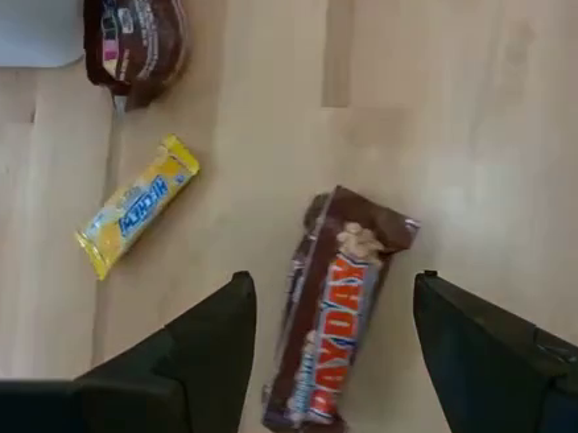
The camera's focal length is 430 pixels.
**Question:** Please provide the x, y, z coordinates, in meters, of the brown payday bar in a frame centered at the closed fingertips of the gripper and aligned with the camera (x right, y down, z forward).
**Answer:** (0.002, 0.017, 0.038)

